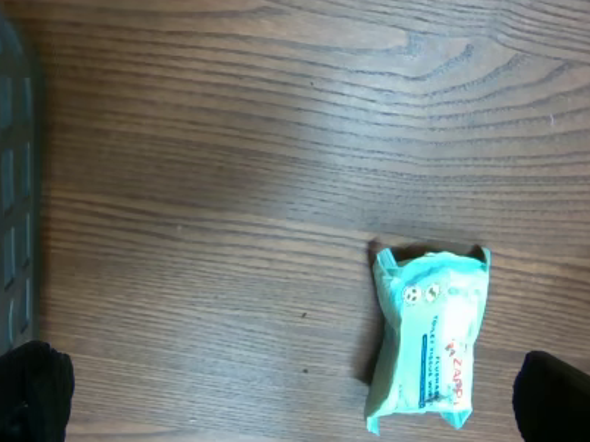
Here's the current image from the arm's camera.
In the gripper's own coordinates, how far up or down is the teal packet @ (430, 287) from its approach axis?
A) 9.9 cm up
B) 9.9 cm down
B) 9.9 cm down
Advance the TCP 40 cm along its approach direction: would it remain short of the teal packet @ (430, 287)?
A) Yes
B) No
B) No
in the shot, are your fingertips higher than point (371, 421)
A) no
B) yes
B) yes
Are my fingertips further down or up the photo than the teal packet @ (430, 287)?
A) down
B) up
A) down
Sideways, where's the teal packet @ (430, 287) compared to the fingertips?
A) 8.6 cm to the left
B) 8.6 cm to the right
B) 8.6 cm to the right
